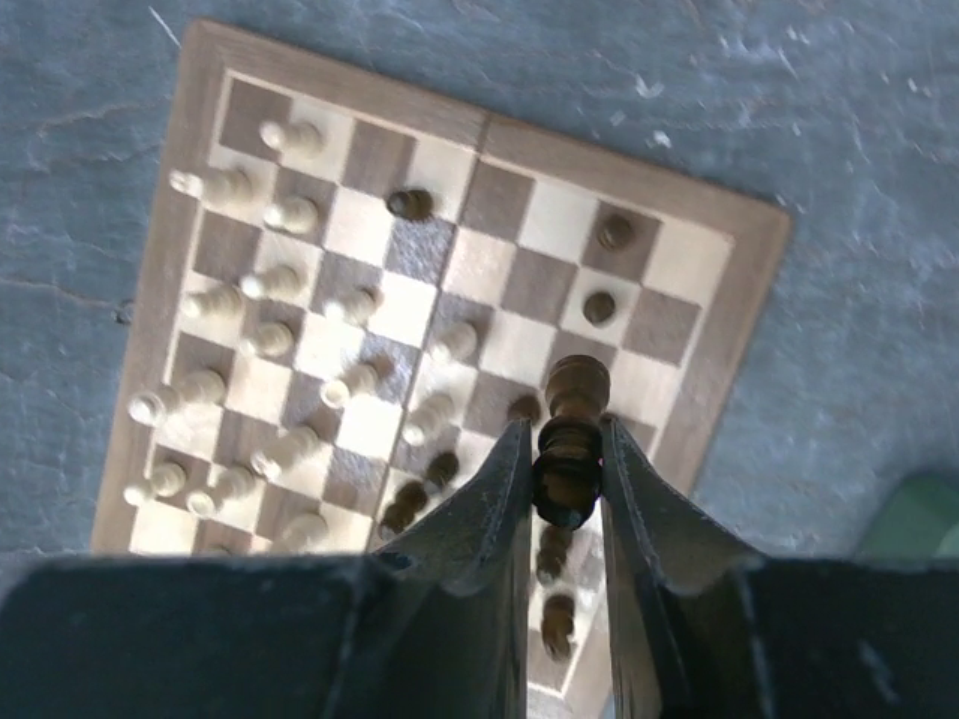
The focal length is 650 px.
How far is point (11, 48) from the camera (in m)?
0.318
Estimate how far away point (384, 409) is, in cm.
31.5
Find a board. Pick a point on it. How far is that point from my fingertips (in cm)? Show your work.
Where the fingertips would meet: at (568, 437), depth ≈ 14.9 cm
Board: at (498, 265), depth ≈ 29.8 cm
Ahead = object depth − fingertip depth = 29.8 − 14.9 = 14.9 cm
Right of the fingertips ≈ -3.4 cm
Down from the fingertips ≈ -6.1 cm
Total distance = √(ahead² + right² + down²) = √(14.9² + (-3.4)² + (-6.1)²) = 16.5 cm
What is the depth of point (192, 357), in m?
0.316
